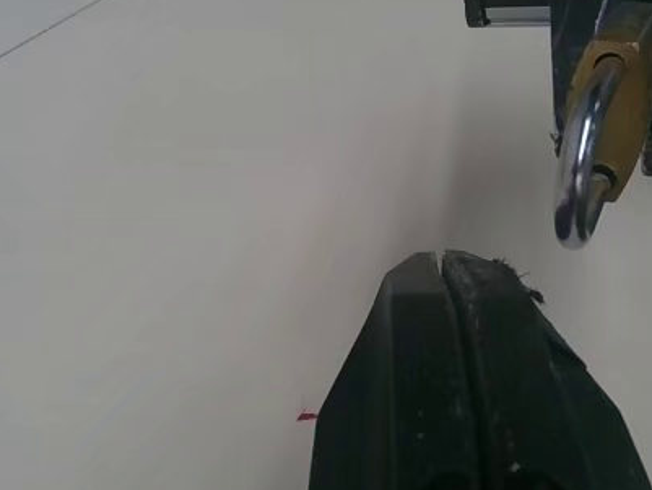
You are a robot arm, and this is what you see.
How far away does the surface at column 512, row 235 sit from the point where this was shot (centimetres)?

about 25.4 cm

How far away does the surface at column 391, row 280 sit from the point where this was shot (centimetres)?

about 8.4 cm

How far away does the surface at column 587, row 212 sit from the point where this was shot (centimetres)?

about 9.1 cm

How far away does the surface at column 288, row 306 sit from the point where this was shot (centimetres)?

about 21.9 cm

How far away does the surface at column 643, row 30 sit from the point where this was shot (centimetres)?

about 9.2 cm

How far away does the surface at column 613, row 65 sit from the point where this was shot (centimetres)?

about 9.0 cm

